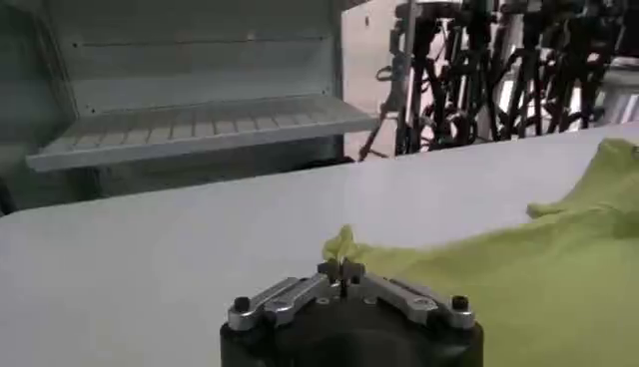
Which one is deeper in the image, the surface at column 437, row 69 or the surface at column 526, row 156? surface at column 437, row 69
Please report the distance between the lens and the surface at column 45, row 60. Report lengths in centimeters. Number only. 95.5
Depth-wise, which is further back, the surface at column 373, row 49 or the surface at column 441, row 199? surface at column 373, row 49
